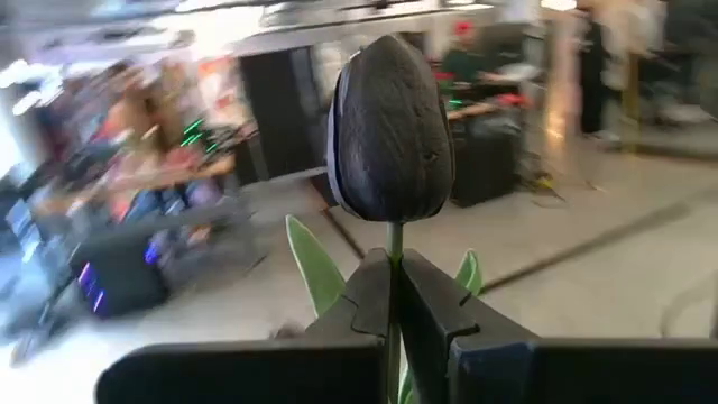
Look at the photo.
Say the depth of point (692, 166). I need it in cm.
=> I'd estimate 337.1 cm.
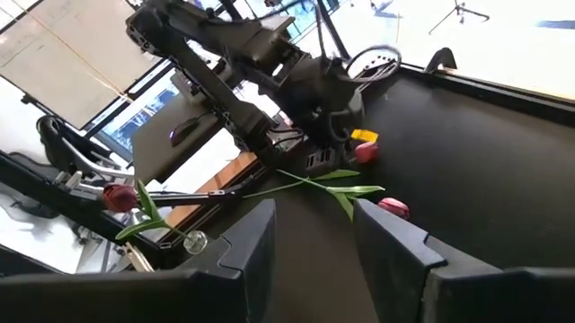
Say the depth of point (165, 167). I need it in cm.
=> I'd estimate 97.2 cm.
